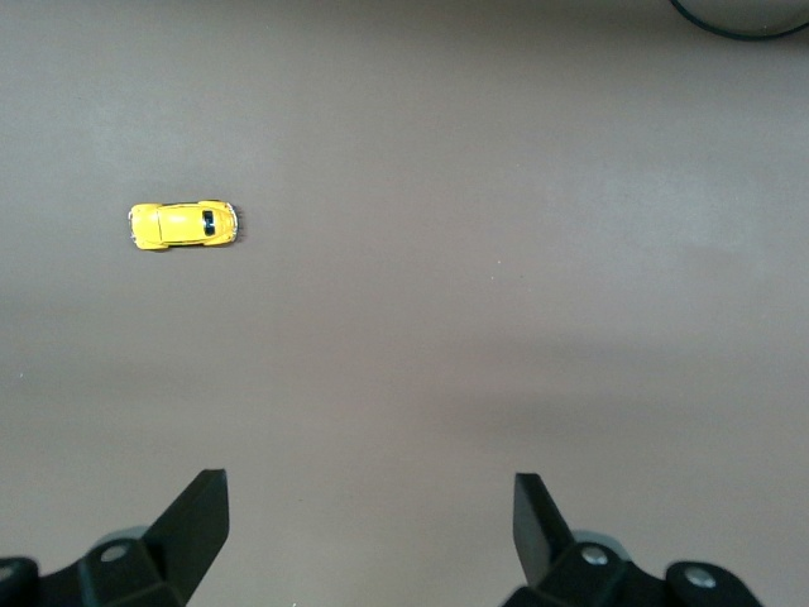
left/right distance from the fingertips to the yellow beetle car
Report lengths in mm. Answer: About 191 mm to the left.
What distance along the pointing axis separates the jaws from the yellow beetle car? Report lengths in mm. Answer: Approx. 349 mm.
